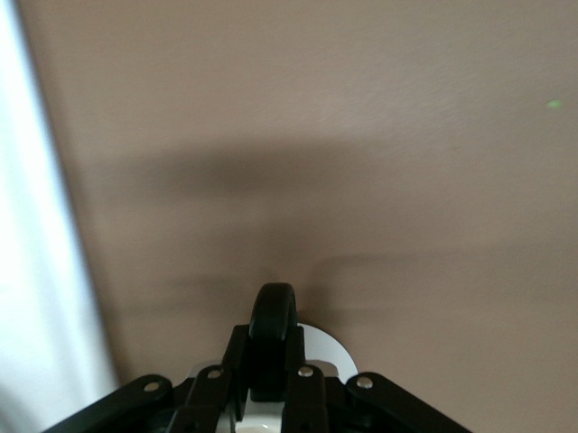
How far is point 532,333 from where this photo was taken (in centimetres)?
21.0

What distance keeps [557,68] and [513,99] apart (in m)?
0.025

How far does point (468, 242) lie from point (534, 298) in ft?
0.175

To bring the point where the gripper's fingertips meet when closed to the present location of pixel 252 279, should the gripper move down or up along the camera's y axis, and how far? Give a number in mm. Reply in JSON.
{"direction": "up", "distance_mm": 21}

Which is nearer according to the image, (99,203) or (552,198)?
(552,198)

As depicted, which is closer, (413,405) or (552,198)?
(413,405)

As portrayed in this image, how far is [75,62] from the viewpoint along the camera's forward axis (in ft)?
0.663

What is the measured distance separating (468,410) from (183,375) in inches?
7.52

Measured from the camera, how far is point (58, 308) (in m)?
0.237

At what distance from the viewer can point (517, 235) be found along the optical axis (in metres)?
0.199

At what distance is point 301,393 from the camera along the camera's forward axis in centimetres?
10.3

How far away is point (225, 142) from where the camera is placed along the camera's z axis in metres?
0.204

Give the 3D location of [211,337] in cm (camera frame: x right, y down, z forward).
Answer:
(-5.3, 8.0, 23.2)

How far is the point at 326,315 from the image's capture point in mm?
221

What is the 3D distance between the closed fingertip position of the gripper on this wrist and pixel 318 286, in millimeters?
63

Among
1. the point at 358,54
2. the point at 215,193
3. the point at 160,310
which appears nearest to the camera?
the point at 358,54

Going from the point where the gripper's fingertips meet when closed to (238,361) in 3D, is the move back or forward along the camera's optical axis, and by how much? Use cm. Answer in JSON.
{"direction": "back", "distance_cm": 3.6}

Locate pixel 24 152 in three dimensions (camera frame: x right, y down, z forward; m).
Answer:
(-0.166, -0.041, 0.216)

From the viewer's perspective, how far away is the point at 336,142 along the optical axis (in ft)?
0.650

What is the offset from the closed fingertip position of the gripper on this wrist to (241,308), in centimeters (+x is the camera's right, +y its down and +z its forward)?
(-2.1, -0.2, 6.2)

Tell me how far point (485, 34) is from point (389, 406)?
0.185 meters

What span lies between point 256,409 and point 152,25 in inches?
7.98

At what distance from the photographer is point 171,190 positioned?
213 mm

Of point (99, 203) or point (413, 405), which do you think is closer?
point (413, 405)

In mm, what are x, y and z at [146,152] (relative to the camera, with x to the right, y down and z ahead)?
(-87, -40, 209)

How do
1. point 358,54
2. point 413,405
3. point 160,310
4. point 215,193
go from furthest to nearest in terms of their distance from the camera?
point 160,310
point 215,193
point 358,54
point 413,405

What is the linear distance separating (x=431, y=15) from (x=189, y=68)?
0.437 ft
